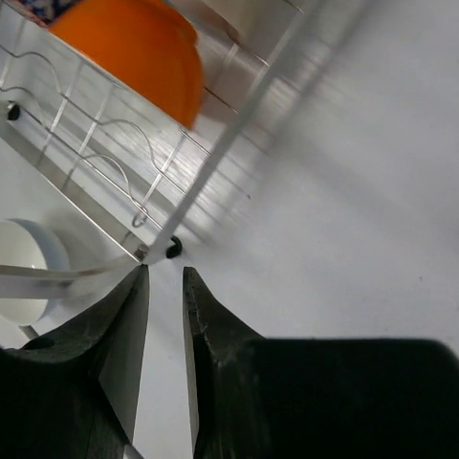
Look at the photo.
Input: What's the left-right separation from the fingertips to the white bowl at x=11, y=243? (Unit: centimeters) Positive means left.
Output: 17.9
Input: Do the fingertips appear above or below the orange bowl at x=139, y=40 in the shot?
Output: below
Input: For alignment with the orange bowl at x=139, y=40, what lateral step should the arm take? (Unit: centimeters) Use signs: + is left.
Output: 1.9
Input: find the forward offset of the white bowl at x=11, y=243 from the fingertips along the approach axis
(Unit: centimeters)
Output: 16.8
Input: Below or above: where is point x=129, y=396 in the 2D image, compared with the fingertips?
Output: below
